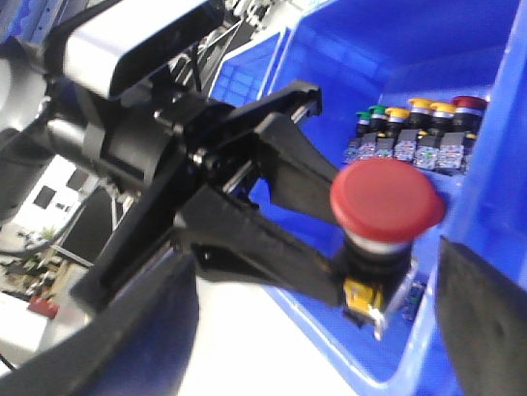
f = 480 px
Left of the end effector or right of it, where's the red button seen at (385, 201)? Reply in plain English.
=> Horizontally, the red button seen at (385, 201) is offset from the gripper to the right.
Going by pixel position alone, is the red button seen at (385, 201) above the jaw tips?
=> Yes.
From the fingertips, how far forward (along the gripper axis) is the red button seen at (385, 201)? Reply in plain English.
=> Looking down the gripper's axis, the fingertips are behind the red button seen at (385, 201) by 5.6 cm.
